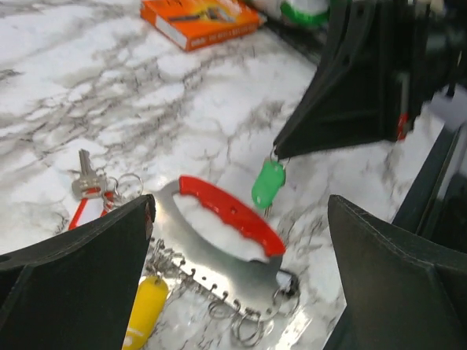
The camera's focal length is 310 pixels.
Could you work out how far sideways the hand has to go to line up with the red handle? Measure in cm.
Left: 1.4 centimetres.

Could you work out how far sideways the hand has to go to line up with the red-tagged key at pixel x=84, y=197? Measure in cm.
Left: 12.9 centimetres.

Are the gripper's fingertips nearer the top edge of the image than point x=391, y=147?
No.

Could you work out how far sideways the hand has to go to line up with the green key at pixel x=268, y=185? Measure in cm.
Right: 1.8 centimetres.

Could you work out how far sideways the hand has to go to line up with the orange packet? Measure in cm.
Left: 7.5 centimetres.

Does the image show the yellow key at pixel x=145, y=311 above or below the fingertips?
Below.

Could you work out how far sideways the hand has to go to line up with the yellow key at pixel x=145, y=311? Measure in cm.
Left: 6.6 centimetres.

